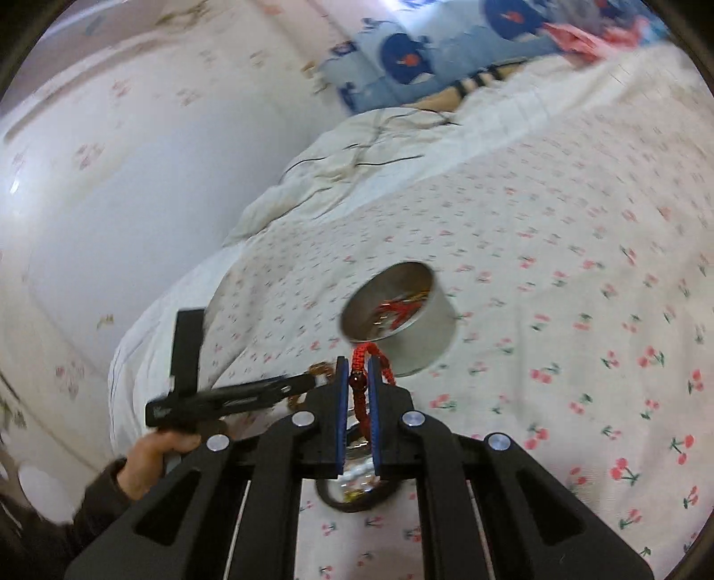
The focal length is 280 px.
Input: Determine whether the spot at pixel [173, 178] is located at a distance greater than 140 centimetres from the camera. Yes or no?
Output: no
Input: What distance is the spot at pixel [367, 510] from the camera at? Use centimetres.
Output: Depth: 14 centimetres.
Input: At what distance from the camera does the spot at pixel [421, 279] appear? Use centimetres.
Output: It's about 26 centimetres away.
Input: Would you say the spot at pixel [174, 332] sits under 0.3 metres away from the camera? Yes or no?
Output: yes
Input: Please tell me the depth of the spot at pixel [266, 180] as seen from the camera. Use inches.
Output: 40 inches or so.
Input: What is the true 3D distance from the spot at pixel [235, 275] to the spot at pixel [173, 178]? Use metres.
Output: I get 0.59 metres.
